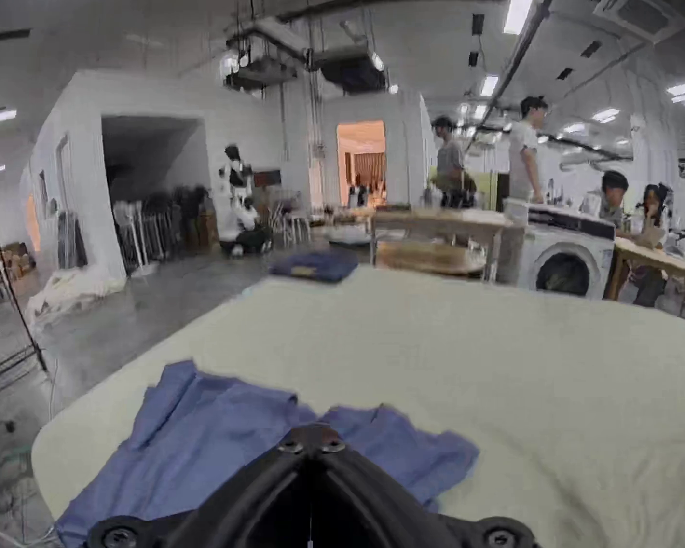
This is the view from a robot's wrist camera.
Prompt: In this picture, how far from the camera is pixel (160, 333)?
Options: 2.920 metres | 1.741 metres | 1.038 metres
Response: 1.741 metres

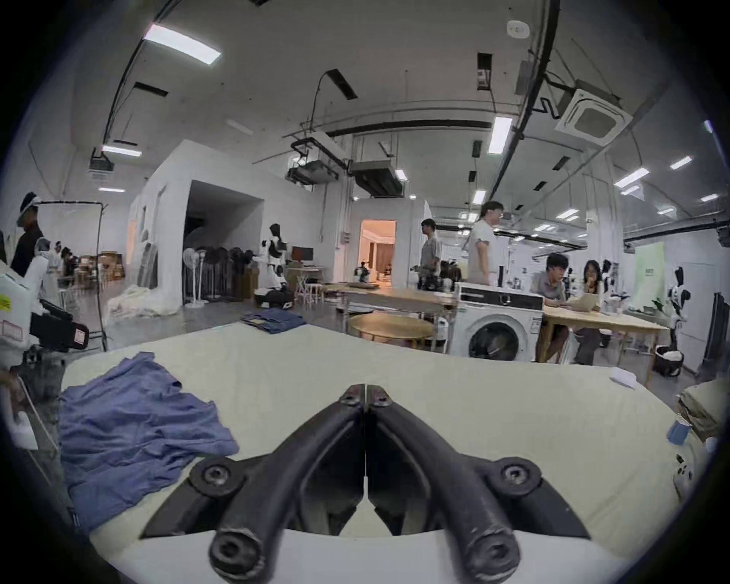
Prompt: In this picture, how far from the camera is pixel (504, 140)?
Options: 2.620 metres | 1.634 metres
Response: 2.620 metres

